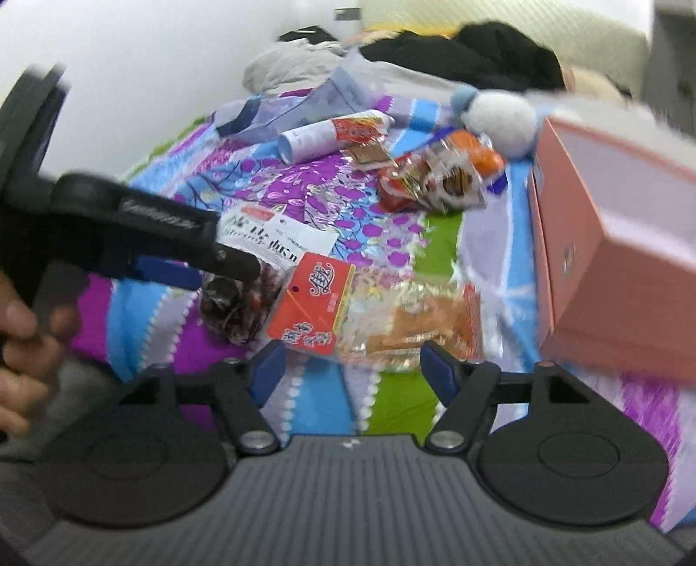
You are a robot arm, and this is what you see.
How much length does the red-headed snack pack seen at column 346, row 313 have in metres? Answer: 0.158
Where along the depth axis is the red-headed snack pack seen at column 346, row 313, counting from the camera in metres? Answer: 0.242
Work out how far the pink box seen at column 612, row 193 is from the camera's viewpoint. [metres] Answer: 0.360
